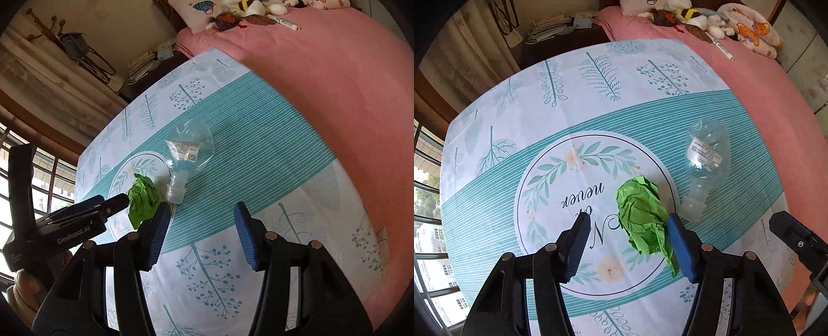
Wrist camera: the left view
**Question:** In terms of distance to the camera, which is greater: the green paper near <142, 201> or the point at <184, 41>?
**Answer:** The point at <184, 41>

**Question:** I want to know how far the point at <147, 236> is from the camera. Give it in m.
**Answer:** 0.081 meters

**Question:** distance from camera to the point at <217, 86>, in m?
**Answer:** 0.308 meters

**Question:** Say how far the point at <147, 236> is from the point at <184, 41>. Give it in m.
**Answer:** 1.177 meters

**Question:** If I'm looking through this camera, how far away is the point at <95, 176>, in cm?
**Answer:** 40.7 centimeters

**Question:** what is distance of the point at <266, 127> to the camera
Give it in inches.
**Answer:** 8.9 inches

